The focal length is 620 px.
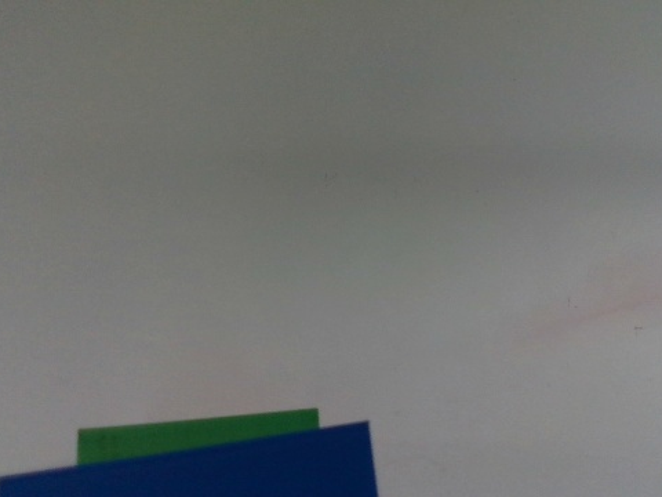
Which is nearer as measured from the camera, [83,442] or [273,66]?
[83,442]

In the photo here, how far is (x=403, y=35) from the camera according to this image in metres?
0.243

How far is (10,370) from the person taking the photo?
23.4cm

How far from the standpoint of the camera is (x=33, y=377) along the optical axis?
233mm

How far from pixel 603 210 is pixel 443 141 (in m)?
0.065

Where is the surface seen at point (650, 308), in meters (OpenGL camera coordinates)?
(0.117, -0.022, -0.224)

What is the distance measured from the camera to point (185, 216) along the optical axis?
0.239m

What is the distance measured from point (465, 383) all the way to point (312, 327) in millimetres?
59

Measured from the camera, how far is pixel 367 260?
0.233 m

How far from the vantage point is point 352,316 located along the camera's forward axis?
230 millimetres

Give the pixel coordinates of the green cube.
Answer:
[191,436]

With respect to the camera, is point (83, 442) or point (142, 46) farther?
point (142, 46)

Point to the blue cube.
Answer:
[203,468]

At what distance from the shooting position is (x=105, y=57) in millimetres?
250

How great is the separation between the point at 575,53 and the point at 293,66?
109 mm

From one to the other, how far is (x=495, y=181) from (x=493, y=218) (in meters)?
0.014

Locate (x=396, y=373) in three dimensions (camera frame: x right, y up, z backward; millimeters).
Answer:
(24, -46, -227)

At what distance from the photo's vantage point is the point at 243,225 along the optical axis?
237 millimetres
